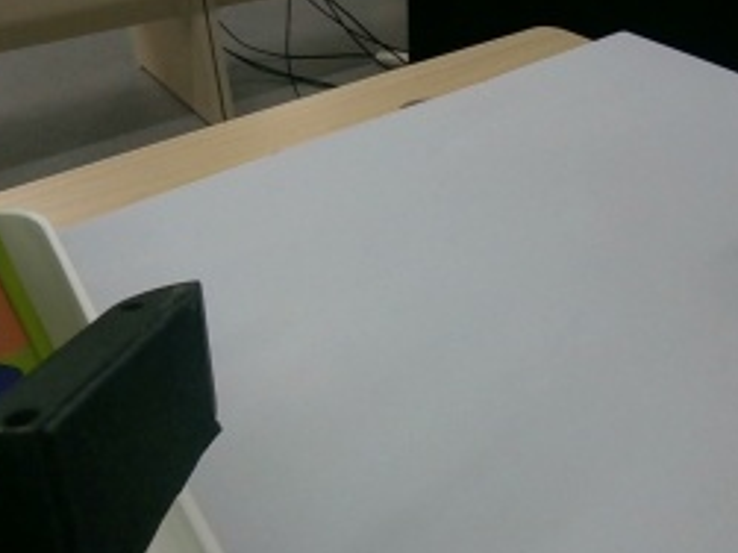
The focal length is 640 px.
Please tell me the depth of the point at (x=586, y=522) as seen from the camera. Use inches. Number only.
9.4
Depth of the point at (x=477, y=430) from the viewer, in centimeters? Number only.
27.2
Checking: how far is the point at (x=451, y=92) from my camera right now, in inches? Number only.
21.9
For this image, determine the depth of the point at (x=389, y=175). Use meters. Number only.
0.424
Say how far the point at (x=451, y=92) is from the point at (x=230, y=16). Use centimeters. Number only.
203.8
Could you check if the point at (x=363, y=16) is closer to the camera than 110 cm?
no
